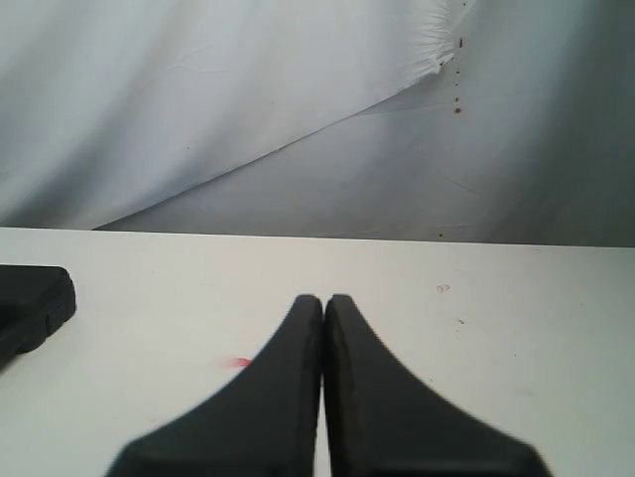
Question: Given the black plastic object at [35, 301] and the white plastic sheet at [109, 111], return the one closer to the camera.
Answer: the black plastic object

